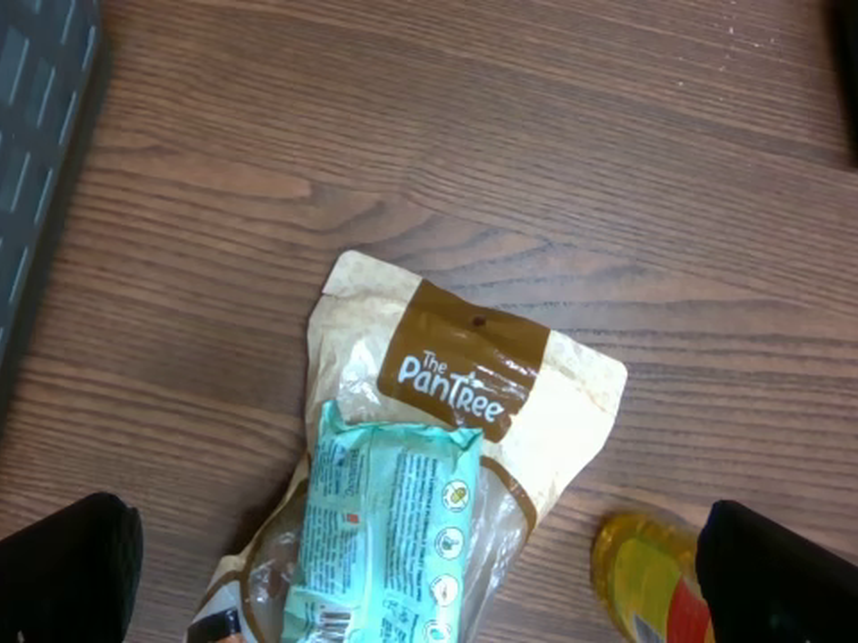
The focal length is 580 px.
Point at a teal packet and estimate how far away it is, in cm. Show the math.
Position in the image: (378, 581)
Opposite edges: (304, 521), (469, 542)
Size in the image = √((469 − 304)² + (542 − 521)²) = 166 px
Actual size ≈ 7.0 cm
Depth = focal length × actual size / size in the image = 580 × 7.0 / 166 = 24.5 cm
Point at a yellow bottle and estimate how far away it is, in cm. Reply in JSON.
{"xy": [644, 574], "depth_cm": 25.5}
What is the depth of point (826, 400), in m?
0.32
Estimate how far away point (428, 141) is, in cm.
31.3
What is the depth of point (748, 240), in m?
0.32
